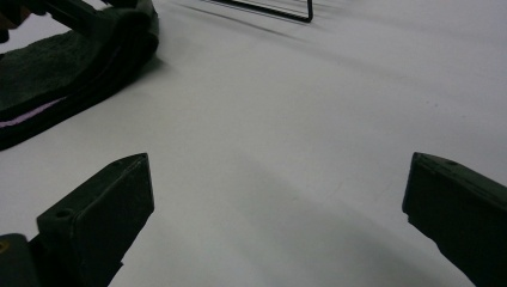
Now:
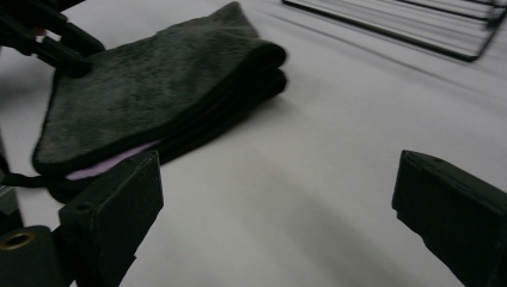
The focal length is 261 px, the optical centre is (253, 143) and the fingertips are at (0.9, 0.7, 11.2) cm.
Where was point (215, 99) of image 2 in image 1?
[106, 62]
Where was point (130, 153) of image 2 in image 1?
[43, 108]
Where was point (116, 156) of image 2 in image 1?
[32, 110]
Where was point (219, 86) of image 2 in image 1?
[105, 50]
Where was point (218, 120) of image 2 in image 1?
[111, 78]
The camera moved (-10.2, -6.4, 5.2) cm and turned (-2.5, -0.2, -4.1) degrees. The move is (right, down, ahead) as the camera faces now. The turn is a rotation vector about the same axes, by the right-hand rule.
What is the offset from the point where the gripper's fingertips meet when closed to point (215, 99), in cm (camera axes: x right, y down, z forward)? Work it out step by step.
Same point in image 1: (106, 62)
Lens distortion: small
With the camera's turn undone = (106, 62) rotated by (2.5, 0.2, 4.1) degrees = (112, 39)
Parallax in x = 112 - 215 = -103 px
Pixels from centre = 112 - 253 = -141 px
Depth = (focal length * move right - pixels from centre * move ahead) / parallax = (261 * (-10.2) - (-141) * 5.2) / (-103) = (-2662.2 - (-733.2)) / (-103) = -1929 / (-103) = 18.7 cm
Right of the camera = (x - centre x) * depth / focal length = (215 - 253) * 18.7 / 261 = -2.7 cm
Down from the camera = (y - centre y) * depth / focal length = (99 - 143) * 18.7 / 261 = -3.2 cm
From the fingertips = (right, down, depth) - fingertips = (-2.7, -3.2, 18.7) - (0.9, 0.7, 11.2) = (-3.6, -3.9, 7.5) cm
Would closing now pinch that exact spot? no
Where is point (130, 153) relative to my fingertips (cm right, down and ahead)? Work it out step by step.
Same point in image 1: (43, 108)
Lens distortion: small
With the camera's turn undone = (43, 108) rotated by (2.5, 0.2, 4.1) degrees = (46, 81)
Parallax in x = 46 - 130 = -84 px
Pixels from centre = 46 - 253 = -207 px
Depth = (focal length * move right - pixels from centre * move ahead) / parallax = (261 * (-10.2) - (-207) * 5.2) / (-84) = (-2662.2 - (-1076.4)) / (-84) = -1585.8 / (-84) = 18.9 cm
Right of the camera = (x - centre x) * depth / focal length = (130 - 253) * 18.9 / 261 = -8.9 cm
Down from the camera = (y - centre y) * depth / focal length = (153 - 143) * 18.9 / 261 = 0.7 cm
From the fingertips = (right, down, depth) - fingertips = (-8.9, 0.7, 18.9) - (0.9, 0.7, 11.2) = (-9.8, 0.0, 7.7) cm
Would closing now pinch that exact spot? no
